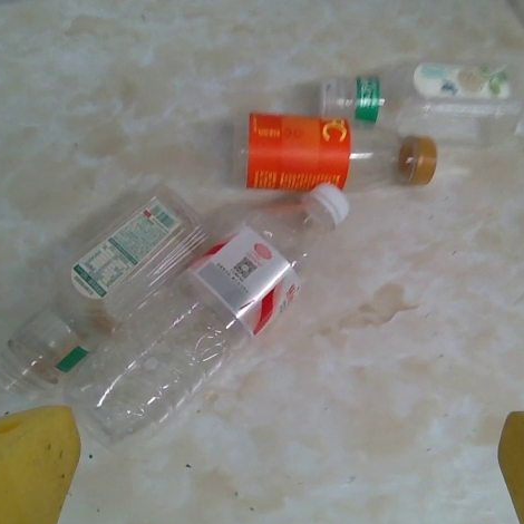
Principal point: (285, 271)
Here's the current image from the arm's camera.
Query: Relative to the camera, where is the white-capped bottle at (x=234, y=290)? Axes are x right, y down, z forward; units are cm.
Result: (-3.2, 1.2, 27.3)
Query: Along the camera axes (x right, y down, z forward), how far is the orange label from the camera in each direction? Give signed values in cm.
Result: (0.8, -8.6, 31.9)
